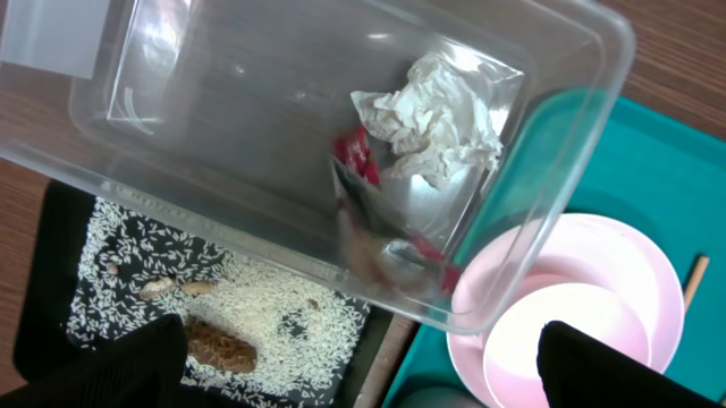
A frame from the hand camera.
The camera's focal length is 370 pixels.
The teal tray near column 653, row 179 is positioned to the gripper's right.
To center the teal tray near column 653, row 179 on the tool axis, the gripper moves 23.0 centimeters right and 3.7 centimeters down.
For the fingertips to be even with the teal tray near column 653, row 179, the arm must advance 19.9 centimeters.
